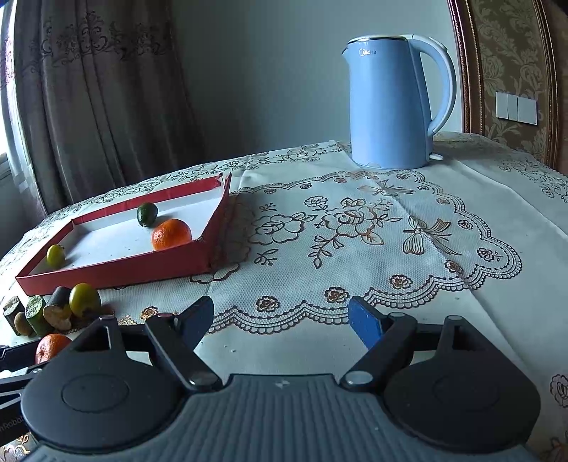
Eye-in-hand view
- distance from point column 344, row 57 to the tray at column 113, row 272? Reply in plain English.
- About 0.493 m, straight-line.
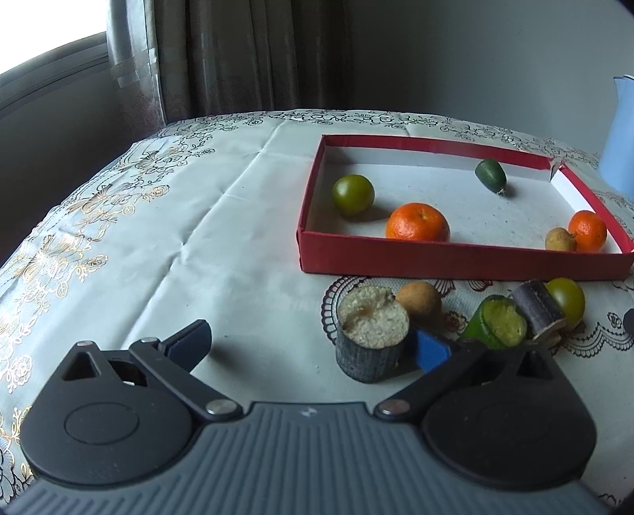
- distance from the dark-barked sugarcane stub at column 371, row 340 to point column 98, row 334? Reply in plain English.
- About 0.172 m, straight-line.
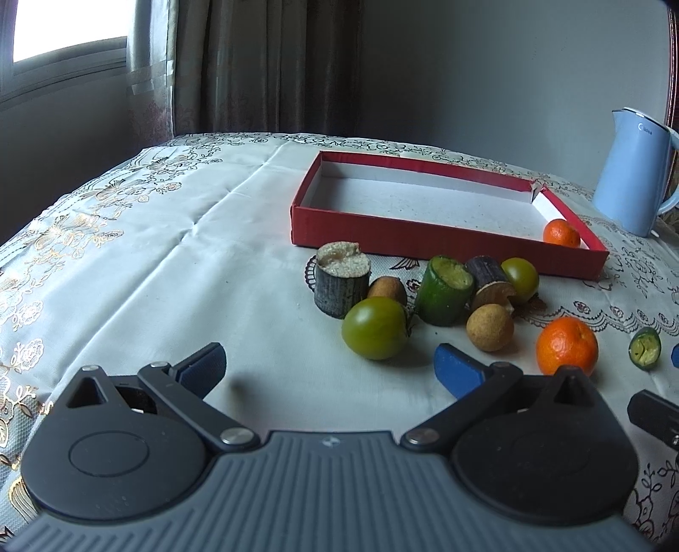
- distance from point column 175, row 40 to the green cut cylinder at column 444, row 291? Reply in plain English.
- About 0.745 m, straight-line.
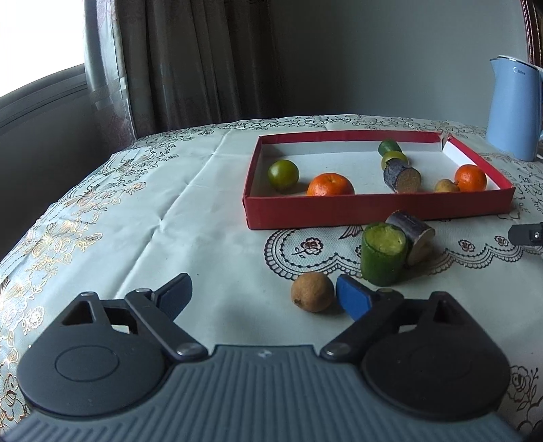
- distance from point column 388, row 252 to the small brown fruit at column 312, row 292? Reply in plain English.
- About 0.056 m, straight-line.
